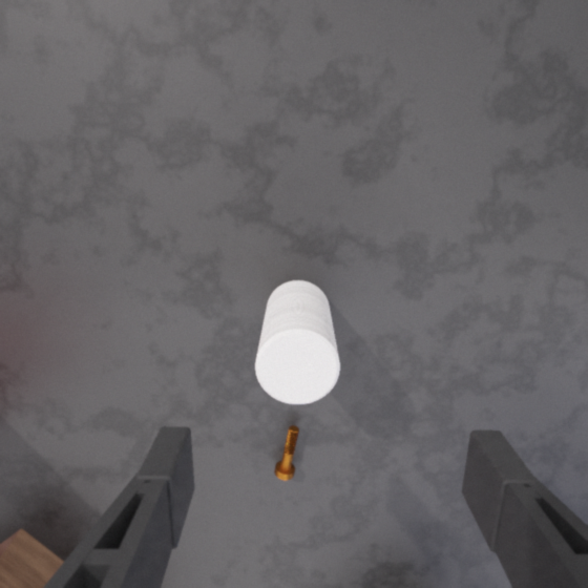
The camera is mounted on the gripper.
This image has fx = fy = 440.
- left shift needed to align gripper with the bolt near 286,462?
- yep
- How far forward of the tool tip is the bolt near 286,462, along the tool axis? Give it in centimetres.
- 10.6 centimetres
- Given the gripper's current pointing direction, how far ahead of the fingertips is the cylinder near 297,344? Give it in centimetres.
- 4.9 centimetres
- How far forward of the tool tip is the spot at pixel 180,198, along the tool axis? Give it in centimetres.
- 11.2 centimetres
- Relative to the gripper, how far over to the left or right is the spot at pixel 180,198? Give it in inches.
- 2.5 inches to the left
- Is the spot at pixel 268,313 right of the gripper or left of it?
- left
